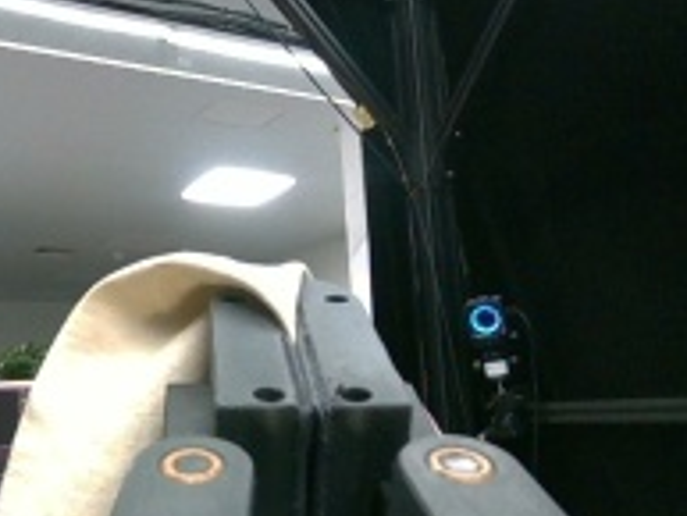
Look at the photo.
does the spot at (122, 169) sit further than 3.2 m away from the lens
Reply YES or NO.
YES.

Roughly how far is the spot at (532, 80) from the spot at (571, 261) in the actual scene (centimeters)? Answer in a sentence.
The segment joining the spot at (532, 80) and the spot at (571, 261) has a length of 36.3 cm.

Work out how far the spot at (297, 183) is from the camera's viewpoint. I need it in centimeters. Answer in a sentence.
The spot at (297, 183) lies at roughly 514.5 cm from the camera.

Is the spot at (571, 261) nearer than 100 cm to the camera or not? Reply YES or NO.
NO.

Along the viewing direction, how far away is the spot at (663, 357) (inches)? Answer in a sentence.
The range from the camera to the spot at (663, 357) is 54.3 in.

